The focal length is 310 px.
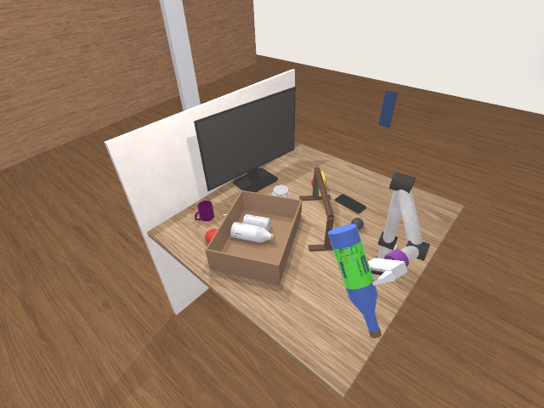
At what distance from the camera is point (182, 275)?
6.023 ft

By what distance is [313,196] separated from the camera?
5.293ft

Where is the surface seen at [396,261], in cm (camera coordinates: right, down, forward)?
(33.5, 15.5, 83.5)

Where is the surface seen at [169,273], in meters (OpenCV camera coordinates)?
(-0.577, 0.390, 1.744)

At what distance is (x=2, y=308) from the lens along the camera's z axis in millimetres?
2021

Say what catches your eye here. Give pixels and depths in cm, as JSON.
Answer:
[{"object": "mug", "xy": [205, 213], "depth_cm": 148.5}, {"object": "bottle", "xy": [251, 232], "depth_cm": 135.8}, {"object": "monitor", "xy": [246, 140], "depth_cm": 157.4}, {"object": "phone", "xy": [350, 203], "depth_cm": 158.1}]

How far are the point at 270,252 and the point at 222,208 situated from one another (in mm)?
397

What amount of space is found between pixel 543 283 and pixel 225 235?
215.5 centimetres

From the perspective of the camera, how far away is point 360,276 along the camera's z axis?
777 mm

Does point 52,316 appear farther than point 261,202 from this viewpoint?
Yes

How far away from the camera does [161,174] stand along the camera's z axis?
143.0cm

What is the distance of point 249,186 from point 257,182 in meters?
0.057

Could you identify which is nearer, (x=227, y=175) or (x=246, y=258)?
(x=246, y=258)

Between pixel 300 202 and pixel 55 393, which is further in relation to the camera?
pixel 55 393

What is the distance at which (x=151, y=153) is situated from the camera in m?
1.349

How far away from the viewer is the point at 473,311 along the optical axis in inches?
75.33

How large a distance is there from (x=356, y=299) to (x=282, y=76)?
1.404 m

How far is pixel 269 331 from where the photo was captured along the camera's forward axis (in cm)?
107.2
